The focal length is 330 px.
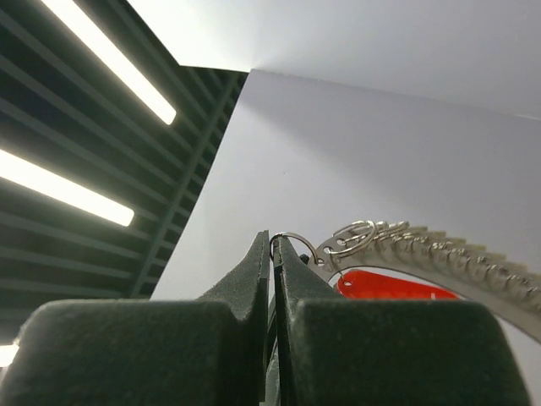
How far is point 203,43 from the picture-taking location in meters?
0.93

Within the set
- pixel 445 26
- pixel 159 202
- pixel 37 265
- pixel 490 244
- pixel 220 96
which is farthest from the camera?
pixel 220 96

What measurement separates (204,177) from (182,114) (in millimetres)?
593

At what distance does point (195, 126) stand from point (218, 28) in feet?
5.58

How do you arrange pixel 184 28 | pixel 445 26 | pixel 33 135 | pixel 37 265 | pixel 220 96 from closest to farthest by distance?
pixel 445 26, pixel 184 28, pixel 33 135, pixel 37 265, pixel 220 96

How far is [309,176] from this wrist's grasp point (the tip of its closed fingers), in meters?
0.72

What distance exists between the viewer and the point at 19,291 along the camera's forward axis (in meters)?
1.66

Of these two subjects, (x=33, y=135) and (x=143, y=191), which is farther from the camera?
(x=143, y=191)

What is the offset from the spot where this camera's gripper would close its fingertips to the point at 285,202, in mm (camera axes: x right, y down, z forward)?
(24, -28, 708)

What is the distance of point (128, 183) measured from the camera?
206.1 centimetres

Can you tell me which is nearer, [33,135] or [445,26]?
[445,26]

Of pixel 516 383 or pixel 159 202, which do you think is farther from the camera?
pixel 159 202

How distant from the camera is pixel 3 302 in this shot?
5.295 feet

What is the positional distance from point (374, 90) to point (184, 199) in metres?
1.99

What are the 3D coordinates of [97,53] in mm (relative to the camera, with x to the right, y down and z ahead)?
(-892, -767, 1638)

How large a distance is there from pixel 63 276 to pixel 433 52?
205.3cm

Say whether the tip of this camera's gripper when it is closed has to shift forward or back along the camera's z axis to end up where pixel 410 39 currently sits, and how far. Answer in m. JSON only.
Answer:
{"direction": "forward", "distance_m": 0.519}

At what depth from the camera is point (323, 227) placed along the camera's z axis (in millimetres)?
813

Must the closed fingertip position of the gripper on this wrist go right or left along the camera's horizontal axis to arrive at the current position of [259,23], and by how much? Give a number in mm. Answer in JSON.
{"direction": "left", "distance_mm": 39}

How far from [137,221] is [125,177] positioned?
13.34 inches

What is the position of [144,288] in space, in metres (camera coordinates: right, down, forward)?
(-0.979, 0.603, 2.449)

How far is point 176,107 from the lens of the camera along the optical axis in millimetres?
2248

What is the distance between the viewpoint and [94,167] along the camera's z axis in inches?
71.79

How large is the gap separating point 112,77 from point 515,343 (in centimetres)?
199.7

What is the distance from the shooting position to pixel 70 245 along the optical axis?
6.025 ft

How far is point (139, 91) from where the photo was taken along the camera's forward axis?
1.92 meters

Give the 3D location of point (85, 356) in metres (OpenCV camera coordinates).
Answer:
(-0.018, 0.014, 0.031)
